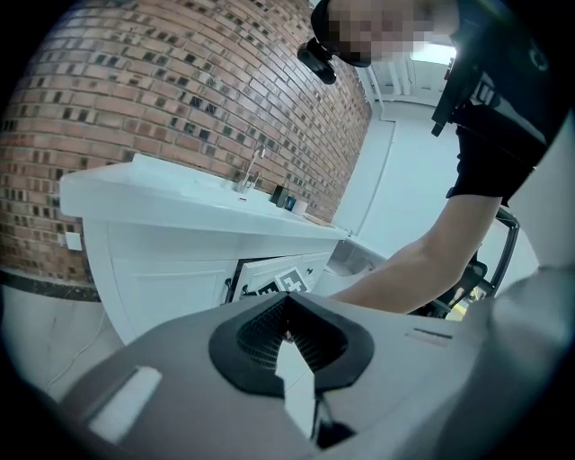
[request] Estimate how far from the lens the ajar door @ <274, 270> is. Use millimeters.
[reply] It's roughly 469 millimeters from the lens.
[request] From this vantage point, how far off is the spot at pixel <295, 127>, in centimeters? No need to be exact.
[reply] 79 centimeters, roughly.
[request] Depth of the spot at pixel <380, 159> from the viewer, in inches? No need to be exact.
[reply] About 55 inches from the camera.
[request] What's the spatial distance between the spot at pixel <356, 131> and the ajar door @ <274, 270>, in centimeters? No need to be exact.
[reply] I get 178 centimeters.
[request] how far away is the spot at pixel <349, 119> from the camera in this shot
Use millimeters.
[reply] About 1135 millimeters from the camera.
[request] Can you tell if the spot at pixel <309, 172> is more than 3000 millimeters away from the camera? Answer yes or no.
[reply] No
